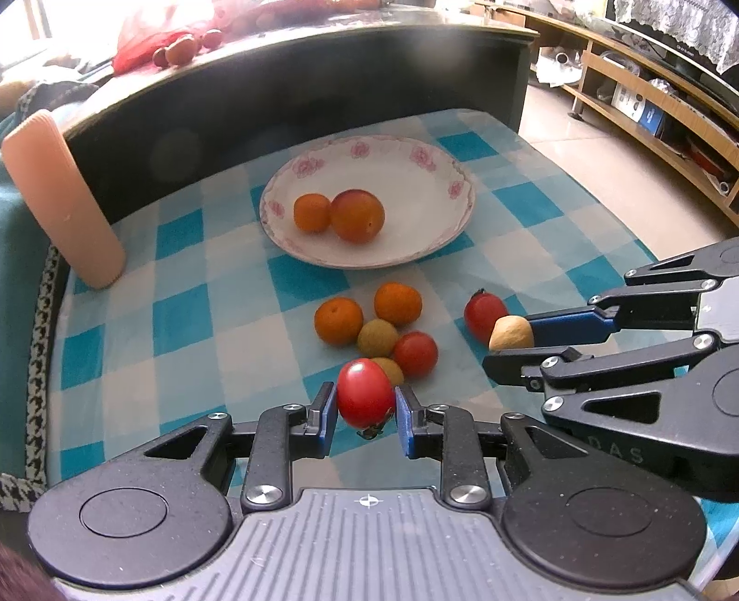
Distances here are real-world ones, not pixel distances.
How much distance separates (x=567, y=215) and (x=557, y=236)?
0.040 m

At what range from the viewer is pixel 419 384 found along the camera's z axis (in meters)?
0.218

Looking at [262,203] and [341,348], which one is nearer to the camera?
[341,348]

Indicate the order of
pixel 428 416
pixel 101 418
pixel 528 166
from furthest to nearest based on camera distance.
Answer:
pixel 528 166 → pixel 101 418 → pixel 428 416

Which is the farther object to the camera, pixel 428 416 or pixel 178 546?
pixel 428 416

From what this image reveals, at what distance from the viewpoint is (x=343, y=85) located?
33.8 centimetres

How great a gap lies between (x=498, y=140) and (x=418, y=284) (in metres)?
0.255

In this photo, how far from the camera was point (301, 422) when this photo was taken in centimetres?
10.8

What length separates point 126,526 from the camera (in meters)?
0.041

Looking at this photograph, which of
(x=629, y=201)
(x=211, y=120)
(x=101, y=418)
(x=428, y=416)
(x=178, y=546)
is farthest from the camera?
(x=629, y=201)

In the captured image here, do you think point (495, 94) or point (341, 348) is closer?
point (341, 348)

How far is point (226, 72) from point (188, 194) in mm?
148

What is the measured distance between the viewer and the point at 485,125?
40.2 centimetres

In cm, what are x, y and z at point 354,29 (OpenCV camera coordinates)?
(-1.6, -28.3, 28.1)

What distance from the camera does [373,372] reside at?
14.9cm

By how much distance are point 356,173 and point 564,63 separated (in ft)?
4.443

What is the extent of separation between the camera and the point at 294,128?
1.185ft

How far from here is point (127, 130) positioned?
26.5 cm

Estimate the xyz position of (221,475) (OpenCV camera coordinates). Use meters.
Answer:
(-0.039, 0.046, 0.078)

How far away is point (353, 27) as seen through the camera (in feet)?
0.928

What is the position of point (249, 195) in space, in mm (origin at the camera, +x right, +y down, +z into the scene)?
(-127, -113, 342)

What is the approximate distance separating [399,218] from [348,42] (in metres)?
0.207

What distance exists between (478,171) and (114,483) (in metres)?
0.383
